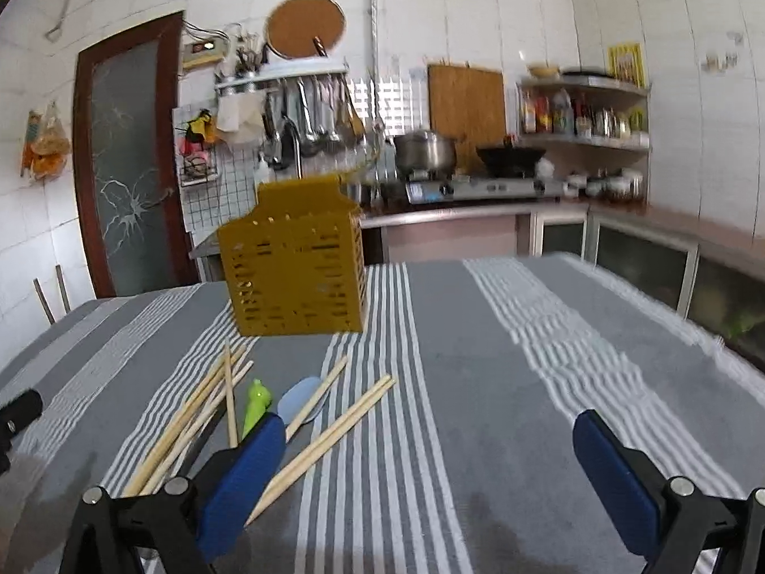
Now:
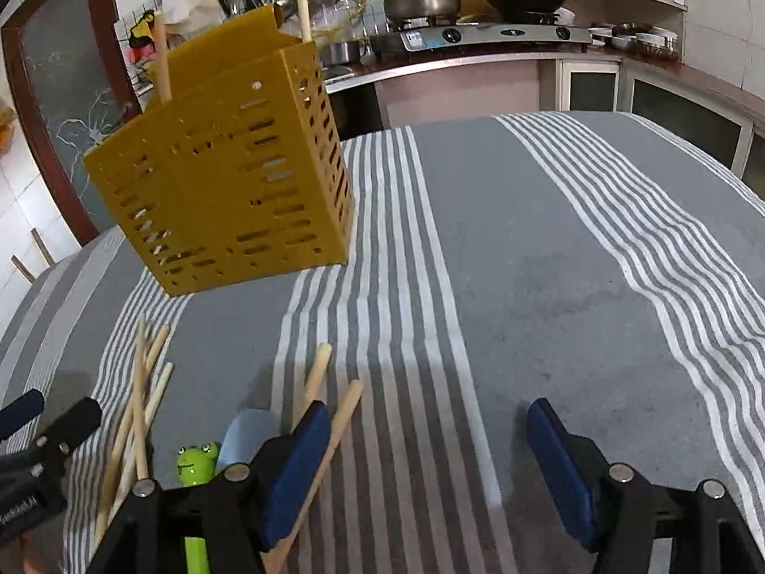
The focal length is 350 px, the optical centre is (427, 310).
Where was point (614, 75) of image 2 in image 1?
[583, 223]
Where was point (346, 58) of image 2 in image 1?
[359, 199]
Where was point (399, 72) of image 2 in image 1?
[401, 219]
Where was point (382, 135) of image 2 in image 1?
[386, 266]
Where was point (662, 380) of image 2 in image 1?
[521, 377]
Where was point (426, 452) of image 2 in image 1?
[397, 397]
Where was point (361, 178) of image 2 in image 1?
[372, 292]
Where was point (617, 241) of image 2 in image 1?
[513, 325]
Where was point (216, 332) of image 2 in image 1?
[281, 353]
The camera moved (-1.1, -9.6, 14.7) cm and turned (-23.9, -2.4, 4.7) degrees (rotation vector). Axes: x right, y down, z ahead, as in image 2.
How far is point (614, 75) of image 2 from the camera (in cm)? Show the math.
In image 1: (583, 223)
Lens distortion: too large to triangulate
Depth by eye: about 92.3 cm
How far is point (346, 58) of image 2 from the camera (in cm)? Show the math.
In image 1: (359, 199)
Lens distortion: too large to triangulate
Depth by eye: about 97.4 cm
